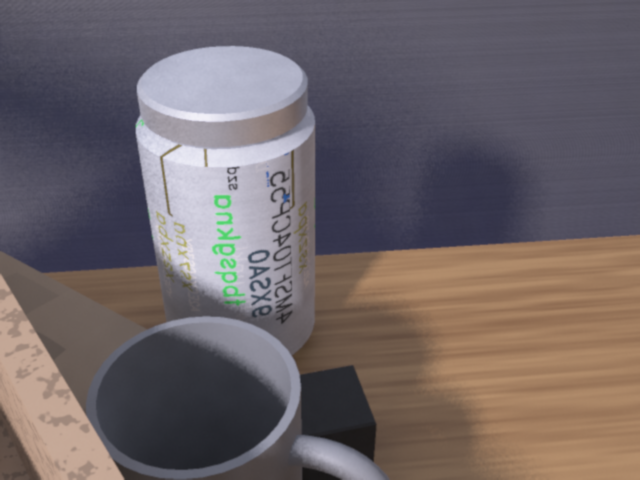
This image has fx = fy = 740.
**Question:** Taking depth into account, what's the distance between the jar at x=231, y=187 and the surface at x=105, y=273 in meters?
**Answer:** about 0.162 m

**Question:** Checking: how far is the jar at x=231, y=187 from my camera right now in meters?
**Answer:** about 0.289 m

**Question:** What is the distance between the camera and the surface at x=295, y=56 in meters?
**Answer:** about 0.740 m

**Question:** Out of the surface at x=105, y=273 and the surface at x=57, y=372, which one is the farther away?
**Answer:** the surface at x=105, y=273

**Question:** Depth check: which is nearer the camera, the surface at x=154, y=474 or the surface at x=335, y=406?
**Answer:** the surface at x=154, y=474

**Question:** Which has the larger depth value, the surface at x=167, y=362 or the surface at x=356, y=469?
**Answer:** the surface at x=167, y=362

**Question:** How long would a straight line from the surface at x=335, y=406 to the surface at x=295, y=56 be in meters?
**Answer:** about 0.508 m

